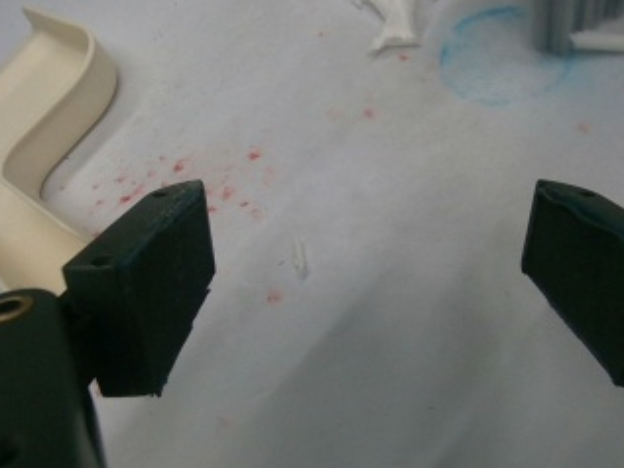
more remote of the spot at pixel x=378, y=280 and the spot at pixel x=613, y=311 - the spot at pixel x=378, y=280
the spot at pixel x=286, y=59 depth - 184 millimetres
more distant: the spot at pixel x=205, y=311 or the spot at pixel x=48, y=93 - the spot at pixel x=48, y=93
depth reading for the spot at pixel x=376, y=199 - 139 millimetres
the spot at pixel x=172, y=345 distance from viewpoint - 87 millimetres
